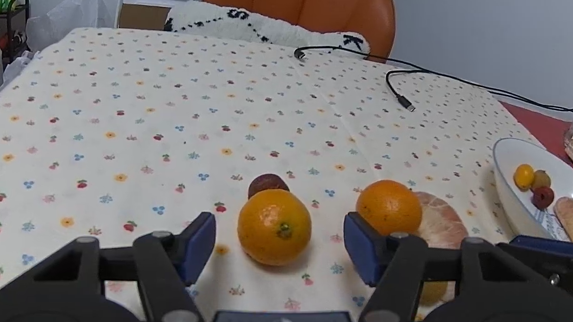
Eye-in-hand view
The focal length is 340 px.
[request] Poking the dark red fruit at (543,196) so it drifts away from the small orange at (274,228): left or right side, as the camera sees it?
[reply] Left.
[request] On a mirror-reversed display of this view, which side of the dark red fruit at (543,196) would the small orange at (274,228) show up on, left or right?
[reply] Right.
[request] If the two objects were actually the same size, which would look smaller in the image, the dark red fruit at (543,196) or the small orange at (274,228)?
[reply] The dark red fruit.
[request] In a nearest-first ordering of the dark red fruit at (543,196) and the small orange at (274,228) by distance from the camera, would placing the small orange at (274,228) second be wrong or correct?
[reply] Wrong.
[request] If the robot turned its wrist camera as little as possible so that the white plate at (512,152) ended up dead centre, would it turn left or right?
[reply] Right.
